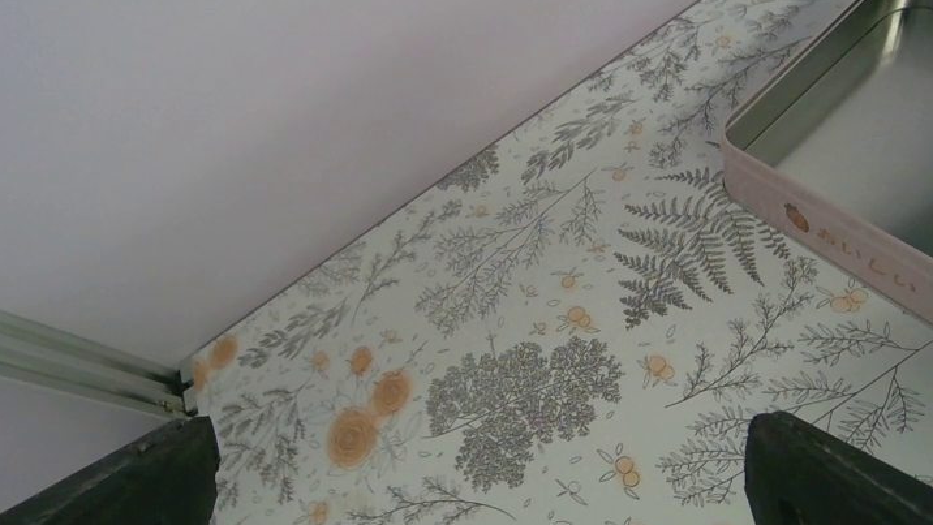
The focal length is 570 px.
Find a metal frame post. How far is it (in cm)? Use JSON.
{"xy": [31, 349], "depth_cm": 40.9}
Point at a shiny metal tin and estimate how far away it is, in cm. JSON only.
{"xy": [903, 168], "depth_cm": 33.3}
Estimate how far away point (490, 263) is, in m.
0.41
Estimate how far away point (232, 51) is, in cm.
34.3
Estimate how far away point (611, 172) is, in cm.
40.9
